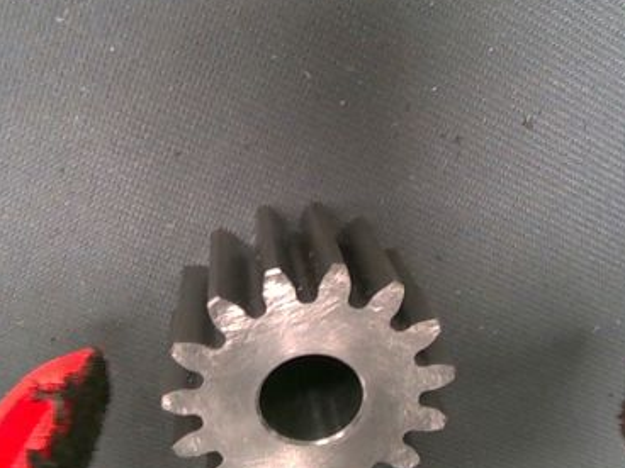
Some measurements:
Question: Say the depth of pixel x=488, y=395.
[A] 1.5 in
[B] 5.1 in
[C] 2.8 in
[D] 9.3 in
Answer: B

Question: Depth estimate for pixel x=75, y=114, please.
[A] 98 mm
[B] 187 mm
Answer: A

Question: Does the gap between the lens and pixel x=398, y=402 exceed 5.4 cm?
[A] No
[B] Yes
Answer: B

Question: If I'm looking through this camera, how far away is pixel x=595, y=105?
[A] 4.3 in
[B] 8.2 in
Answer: A

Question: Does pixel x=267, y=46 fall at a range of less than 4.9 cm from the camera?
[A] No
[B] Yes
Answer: A

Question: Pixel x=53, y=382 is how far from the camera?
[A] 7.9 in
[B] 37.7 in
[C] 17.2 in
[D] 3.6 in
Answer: D

